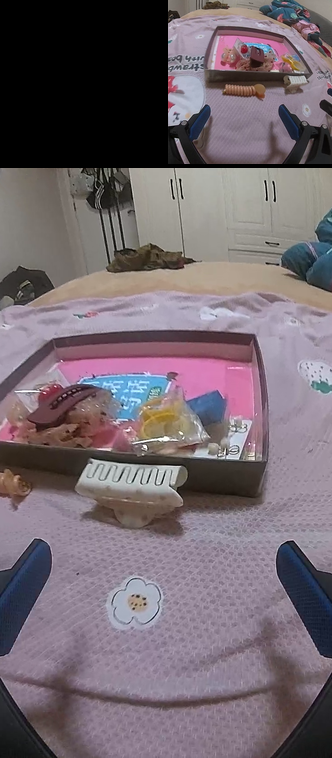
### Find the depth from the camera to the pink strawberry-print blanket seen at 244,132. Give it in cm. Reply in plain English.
I'd say 11.9 centimeters.

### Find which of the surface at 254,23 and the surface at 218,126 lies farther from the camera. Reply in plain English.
I think the surface at 254,23.

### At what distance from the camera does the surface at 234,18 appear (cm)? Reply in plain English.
It's 40.8 centimeters away.

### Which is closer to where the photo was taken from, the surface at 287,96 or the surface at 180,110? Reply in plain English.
Should be the surface at 180,110.

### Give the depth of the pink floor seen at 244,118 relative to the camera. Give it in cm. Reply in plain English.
The camera is 13.4 centimeters from the pink floor seen at 244,118.

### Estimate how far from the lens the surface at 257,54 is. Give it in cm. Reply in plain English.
I'd estimate 19.1 centimeters.

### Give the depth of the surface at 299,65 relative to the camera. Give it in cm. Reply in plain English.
Somewhere near 20.6 centimeters.

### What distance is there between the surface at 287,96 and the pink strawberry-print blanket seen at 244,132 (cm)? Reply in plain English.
It's about 12.9 centimeters.

